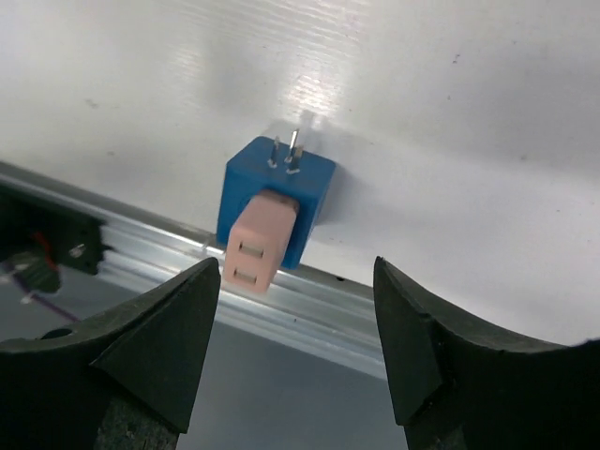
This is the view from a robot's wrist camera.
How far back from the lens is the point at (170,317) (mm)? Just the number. 98
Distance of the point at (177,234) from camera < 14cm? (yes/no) no
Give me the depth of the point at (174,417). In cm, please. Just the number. 10.2
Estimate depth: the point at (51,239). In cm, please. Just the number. 36.1
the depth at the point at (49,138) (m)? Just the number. 0.312
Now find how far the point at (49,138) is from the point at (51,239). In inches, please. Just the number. 4.2
